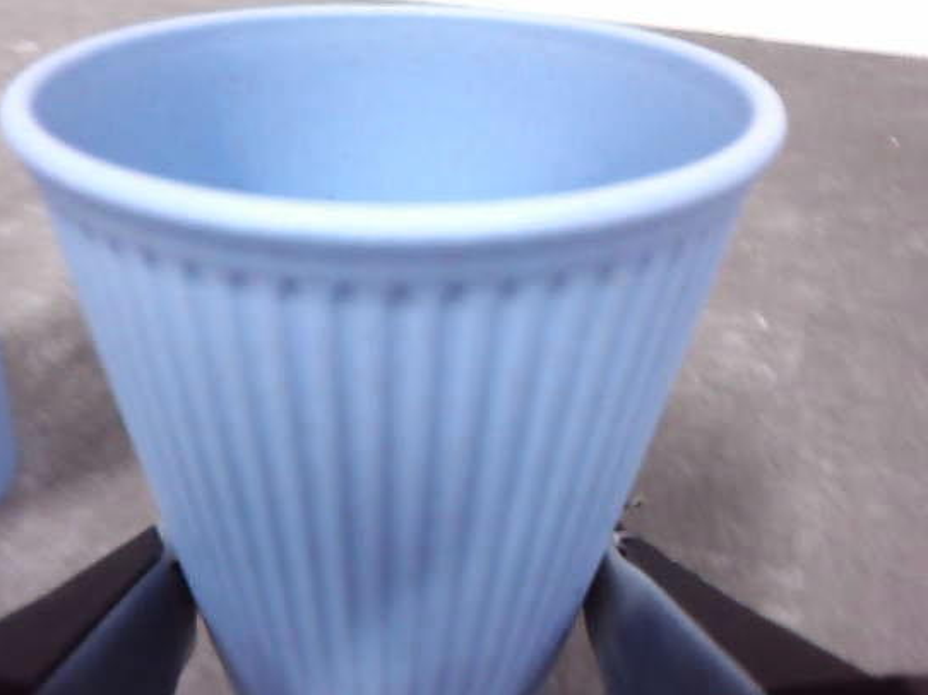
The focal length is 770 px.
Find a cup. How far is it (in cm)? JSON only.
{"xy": [392, 252], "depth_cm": 5.3}
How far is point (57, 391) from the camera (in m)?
0.229
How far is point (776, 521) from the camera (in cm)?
19.1
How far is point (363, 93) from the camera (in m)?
0.111
